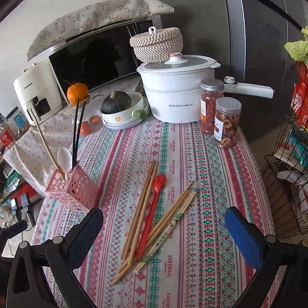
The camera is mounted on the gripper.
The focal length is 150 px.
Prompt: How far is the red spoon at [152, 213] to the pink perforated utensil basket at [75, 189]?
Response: 0.157 m.

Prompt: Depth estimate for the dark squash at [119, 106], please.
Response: 0.430 m.

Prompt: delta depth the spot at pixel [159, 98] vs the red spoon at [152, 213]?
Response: 0.117 m.

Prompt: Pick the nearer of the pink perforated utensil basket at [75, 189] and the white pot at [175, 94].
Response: The pink perforated utensil basket.

